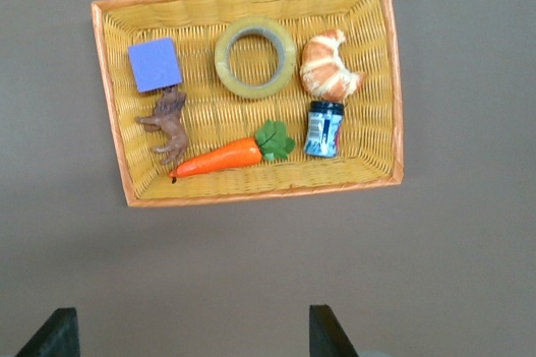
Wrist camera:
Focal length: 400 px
Which way is the croissant from the gripper, left or right?
For the croissant, it's right.
Which way is the tape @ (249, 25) from the gripper, left or right?
For the tape, it's right.
Which way is the purple cube from the gripper, left or right?
For the purple cube, it's left.
